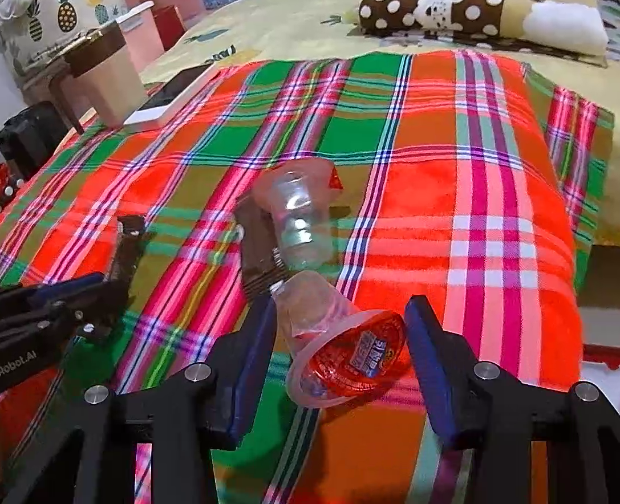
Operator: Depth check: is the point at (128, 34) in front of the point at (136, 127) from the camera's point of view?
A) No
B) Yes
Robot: A
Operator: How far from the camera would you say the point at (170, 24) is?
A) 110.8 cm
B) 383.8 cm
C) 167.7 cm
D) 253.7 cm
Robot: A
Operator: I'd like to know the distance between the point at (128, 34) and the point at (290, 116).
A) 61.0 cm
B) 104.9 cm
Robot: B
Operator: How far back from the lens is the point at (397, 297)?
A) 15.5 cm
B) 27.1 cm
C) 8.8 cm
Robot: A
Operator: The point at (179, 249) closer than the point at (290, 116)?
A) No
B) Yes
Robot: B
